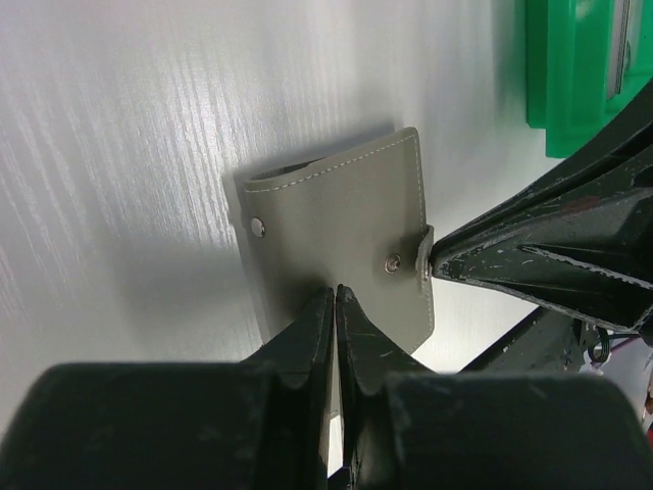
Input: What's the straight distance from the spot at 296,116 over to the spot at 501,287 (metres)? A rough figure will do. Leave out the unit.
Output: 0.11
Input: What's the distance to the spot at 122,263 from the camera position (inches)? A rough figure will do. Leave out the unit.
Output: 5
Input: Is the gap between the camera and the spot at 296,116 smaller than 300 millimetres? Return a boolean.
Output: true
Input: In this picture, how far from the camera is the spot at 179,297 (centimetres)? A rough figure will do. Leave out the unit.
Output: 13
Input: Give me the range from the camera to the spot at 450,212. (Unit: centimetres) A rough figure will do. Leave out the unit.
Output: 22
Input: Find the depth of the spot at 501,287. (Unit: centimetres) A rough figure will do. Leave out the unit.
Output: 17
